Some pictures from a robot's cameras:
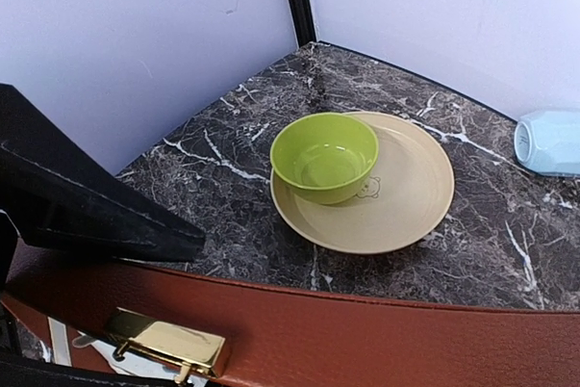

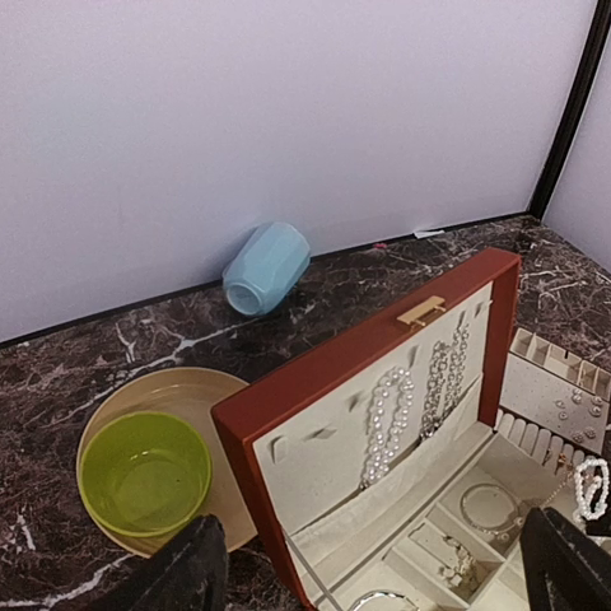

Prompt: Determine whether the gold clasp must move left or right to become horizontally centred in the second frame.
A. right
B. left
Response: B.

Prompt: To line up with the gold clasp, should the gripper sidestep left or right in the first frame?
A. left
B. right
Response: A.

